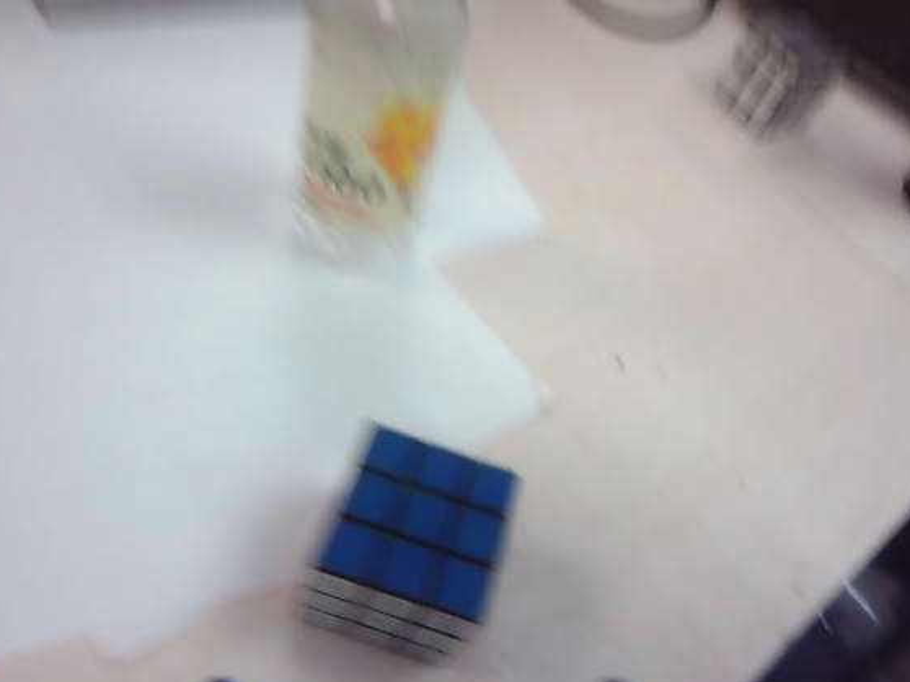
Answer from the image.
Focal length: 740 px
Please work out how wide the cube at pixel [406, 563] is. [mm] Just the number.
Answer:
53
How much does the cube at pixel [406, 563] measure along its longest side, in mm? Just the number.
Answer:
76
